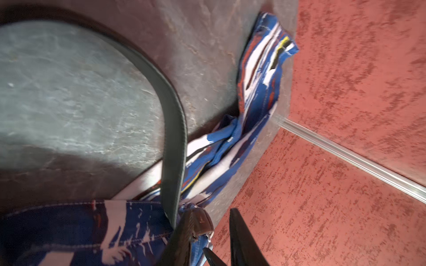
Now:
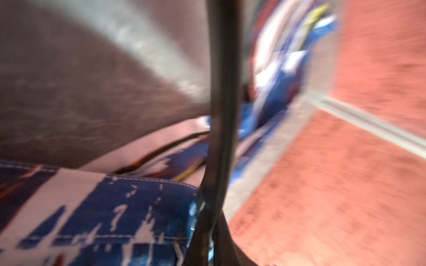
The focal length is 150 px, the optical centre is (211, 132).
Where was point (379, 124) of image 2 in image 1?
[321, 139]
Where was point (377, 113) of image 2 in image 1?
[319, 132]
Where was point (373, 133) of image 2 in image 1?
[318, 146]
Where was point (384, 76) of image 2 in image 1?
[320, 108]
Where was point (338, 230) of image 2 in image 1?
[300, 225]
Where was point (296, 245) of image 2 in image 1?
[271, 243]
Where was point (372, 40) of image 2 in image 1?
[311, 85]
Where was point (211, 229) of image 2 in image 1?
on the gripper
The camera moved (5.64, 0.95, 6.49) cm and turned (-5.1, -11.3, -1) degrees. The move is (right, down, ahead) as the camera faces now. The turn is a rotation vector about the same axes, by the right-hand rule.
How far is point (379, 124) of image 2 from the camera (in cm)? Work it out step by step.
In image 1: (321, 139)
Lens distortion: small
Without the rotation = (321, 139) rotated by (5.1, 11.3, 1) degrees = (375, 128)
Parallax in x = 375 - 379 = -4 px, too small to triangulate
Depth: about 44.2 cm
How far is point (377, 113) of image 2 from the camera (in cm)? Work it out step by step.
In image 1: (319, 132)
Lens distortion: small
Without the rotation = (319, 132) rotated by (5.1, 11.3, 1) degrees = (373, 120)
Parallax in y = 120 - 113 = 7 px, too small to triangulate
Depth: about 43.9 cm
